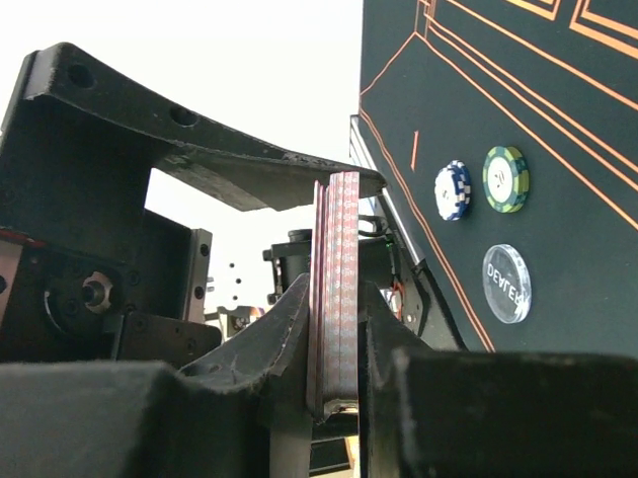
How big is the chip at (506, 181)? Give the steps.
Actual span ~ 3.8 cm
Endpoints: (506, 147), (506, 212)
Apparent span = 212 - 147 = 65 px
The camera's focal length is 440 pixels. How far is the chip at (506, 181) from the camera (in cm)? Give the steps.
Depth = focal length * actual span / apparent span = 440 * 3.8 / 65 = 25.7 cm
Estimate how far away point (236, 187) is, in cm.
17.9
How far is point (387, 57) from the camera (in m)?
0.487
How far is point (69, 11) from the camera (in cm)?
55.2
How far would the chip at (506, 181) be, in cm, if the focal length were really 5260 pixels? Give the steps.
Depth = focal length * actual span / apparent span = 5260 * 3.8 / 65 = 307.5 cm
